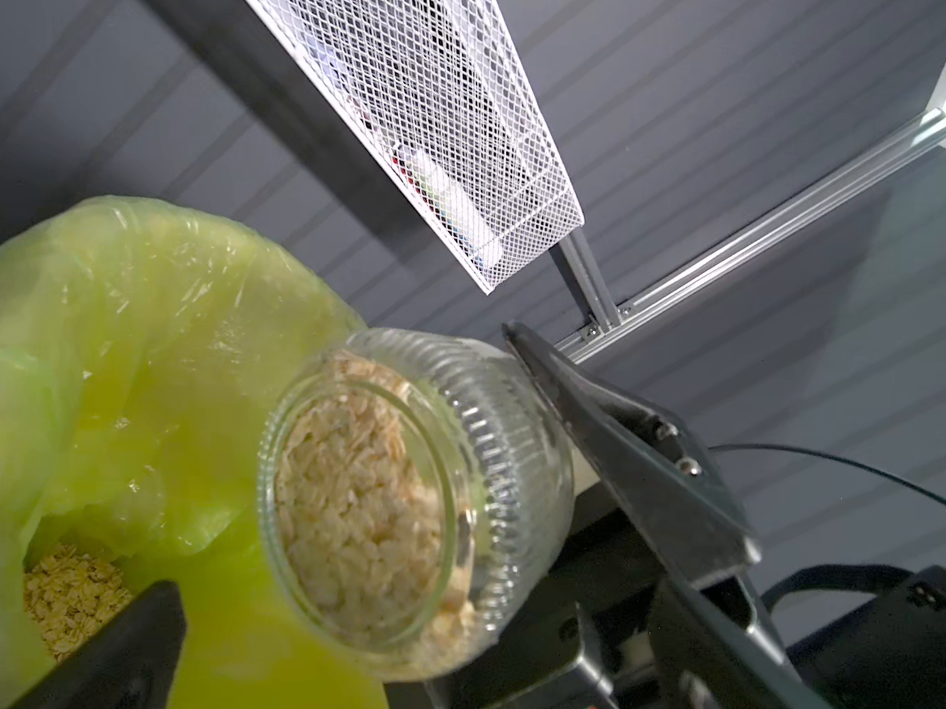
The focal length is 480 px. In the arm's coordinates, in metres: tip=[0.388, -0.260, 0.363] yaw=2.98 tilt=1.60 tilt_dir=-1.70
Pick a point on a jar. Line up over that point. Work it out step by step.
Jar: at (417, 495)
Spot straight below the gripper: (415, 602)
Offset right in the picture ≈ -0.011 m
Offset up in the picture ≈ 0.012 m
Picture right, in the arm's axes = (cos(yaw), sin(yaw)) = (cos(2.98), sin(2.98)) = (-0.987, 0.161)
Picture up, in the arm's axes = (-sin(yaw), cos(yaw)) = (-0.161, -0.987)
Move = offset right × picture right + offset up × picture up = -0.011 × (-0.987, 0.161) + 0.012 × (-0.161, -0.987) = (0.009, -0.014) m
Goal = tip + move = (0.388, -0.260) + (0.009, -0.014) = (0.397, -0.274) m
Distance to move = √(0.009² + (-0.014)²) = 0.017 m
Lined up to begin with (within 0.02 m)? 0.017 < 0.02, so yes
